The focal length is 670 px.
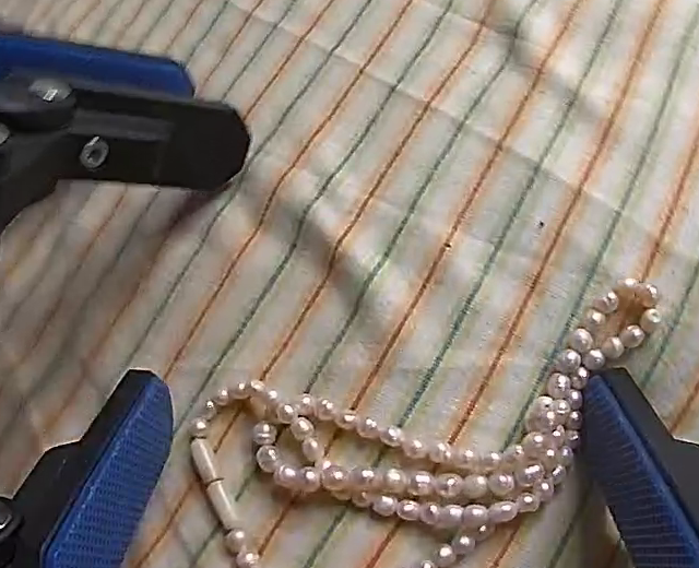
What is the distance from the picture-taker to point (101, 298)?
14.4cm

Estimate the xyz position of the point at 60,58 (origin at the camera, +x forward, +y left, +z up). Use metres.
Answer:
(0.125, 0.061, 0.045)

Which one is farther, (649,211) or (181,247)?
(181,247)

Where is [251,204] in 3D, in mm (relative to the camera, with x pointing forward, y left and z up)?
(140, 21, 17)

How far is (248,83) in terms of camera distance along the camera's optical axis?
0.500 feet

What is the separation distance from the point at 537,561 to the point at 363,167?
84 millimetres

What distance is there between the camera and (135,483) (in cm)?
10.3

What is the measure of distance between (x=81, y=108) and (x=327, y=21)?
0.221ft

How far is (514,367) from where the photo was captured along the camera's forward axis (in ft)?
0.385

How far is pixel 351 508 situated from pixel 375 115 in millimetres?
81

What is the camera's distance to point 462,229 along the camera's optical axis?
128 millimetres

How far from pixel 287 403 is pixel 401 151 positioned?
0.184 feet

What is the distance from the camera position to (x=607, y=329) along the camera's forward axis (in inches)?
4.52

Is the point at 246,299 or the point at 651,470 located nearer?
the point at 651,470

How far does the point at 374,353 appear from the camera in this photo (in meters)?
0.124

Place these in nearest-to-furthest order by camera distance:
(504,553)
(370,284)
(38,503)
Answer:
(38,503) → (504,553) → (370,284)

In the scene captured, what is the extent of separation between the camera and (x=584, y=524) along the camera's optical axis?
0.105 meters

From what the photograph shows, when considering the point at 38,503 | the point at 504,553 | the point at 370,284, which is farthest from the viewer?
the point at 370,284

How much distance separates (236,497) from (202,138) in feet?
0.232

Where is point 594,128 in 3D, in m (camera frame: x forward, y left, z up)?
(0.128, -0.050, 0.031)

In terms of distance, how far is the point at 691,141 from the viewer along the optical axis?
121 mm

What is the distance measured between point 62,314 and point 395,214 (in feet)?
0.260

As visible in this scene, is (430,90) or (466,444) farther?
(430,90)
